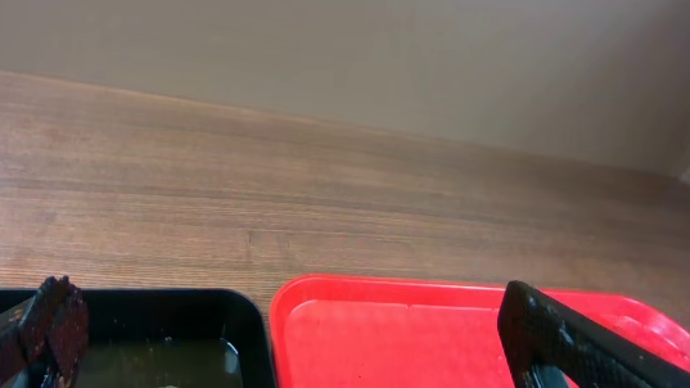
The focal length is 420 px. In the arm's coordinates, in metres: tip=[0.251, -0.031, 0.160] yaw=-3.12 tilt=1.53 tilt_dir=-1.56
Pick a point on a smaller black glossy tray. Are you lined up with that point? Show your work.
Smaller black glossy tray: at (253, 324)
Where the gripper would land if it went straight down: below the picture
Offset right in the picture: about 0.011 m
Offset up in the picture: about 0.110 m
Picture right, in the arm's axes = (cos(yaw), sin(yaw)) = (cos(-3.12), sin(-3.12)) = (-1.000, -0.022)
Picture up, in the arm's axes = (-sin(yaw), cos(yaw)) = (0.022, -1.000)
Move = offset right * picture right + offset up * picture up = 0.011 * (-1.000, -0.022) + 0.110 * (0.022, -1.000) = (-0.009, -0.110) m
Target = tip + move = (0.251, -0.031) + (-0.009, -0.110) = (0.242, -0.141) m
Distance to move = sqrt((-0.009)^2 + (-0.110)^2) = 0.110 m
Lined up (within 0.02 m)? 0.110 >= 0.02, so no
